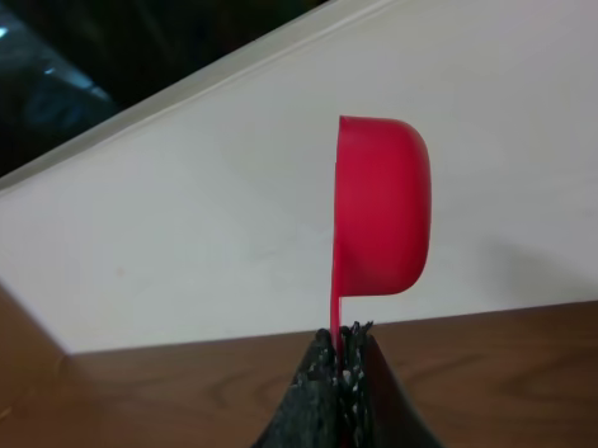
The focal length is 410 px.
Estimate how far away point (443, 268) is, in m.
0.481
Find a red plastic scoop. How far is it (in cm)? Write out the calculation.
Position in the image: (382, 203)
Endpoints: (334, 234), (428, 238)
Size in pixels = √((428 − 334)² + (238 − 234)²) = 94 px
Real size ≈ 2.4 cm
Distance from the camera = focal length × real size ÷ size in pixels = 410 × 2.4 ÷ 94 = 10.5 cm
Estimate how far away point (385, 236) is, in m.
0.099
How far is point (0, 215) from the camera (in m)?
0.714
